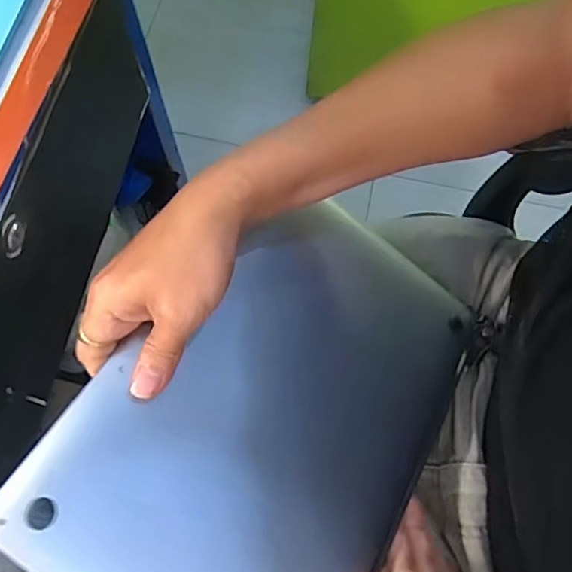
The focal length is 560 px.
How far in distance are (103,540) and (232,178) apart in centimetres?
20.8

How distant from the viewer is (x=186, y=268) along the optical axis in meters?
0.307

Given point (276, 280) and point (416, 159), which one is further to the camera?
point (276, 280)

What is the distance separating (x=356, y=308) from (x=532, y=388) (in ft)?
0.415

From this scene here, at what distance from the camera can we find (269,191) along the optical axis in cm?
33.0

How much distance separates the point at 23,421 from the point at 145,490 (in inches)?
10.28

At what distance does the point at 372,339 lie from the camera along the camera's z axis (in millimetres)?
437

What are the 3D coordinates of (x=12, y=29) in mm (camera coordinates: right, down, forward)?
(-190, -178, 358)

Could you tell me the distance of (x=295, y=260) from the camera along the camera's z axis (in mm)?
413

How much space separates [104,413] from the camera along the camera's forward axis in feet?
1.101

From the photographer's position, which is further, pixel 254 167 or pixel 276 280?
pixel 276 280

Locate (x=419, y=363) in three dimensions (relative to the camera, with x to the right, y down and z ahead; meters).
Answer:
(0.099, 0.055, 0.444)

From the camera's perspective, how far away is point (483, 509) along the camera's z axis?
432 mm

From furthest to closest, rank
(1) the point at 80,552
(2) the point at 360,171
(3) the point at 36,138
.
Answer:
(3) the point at 36,138 > (2) the point at 360,171 > (1) the point at 80,552

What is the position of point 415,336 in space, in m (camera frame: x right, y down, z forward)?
(0.097, 0.035, 0.446)

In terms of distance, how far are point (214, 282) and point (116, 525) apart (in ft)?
0.470

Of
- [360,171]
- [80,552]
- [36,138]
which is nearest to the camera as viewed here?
[80,552]

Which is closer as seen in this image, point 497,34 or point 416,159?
point 497,34

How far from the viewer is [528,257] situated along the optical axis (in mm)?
511

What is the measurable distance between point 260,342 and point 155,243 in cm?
12.4

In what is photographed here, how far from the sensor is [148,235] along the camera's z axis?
0.314 metres

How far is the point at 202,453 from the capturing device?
0.369 m

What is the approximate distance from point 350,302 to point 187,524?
0.185m
